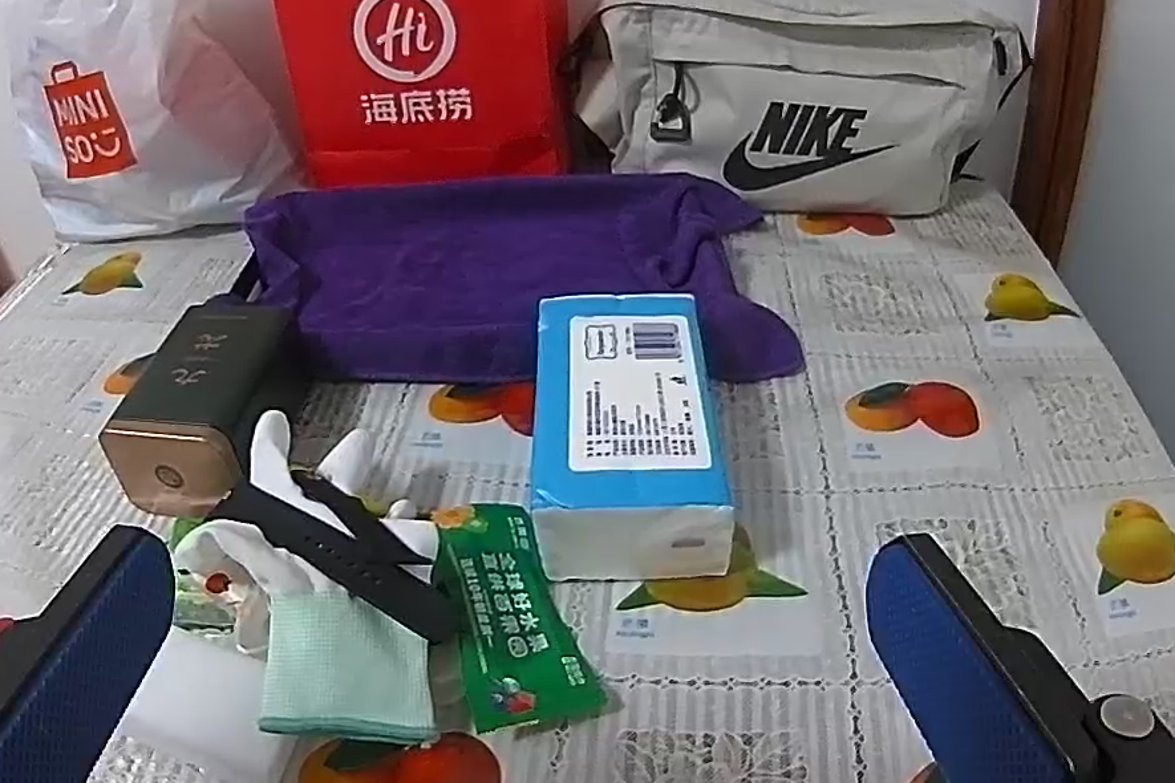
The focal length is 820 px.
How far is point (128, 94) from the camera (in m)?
0.595
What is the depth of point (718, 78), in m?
0.612
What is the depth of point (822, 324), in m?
0.524
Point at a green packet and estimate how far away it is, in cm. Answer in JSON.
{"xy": [521, 633], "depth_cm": 33.7}
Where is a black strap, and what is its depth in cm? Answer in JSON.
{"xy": [359, 554], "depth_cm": 31.9}
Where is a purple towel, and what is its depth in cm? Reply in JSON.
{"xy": [491, 275], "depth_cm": 59.9}
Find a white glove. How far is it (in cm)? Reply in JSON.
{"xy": [292, 500], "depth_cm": 34.7}
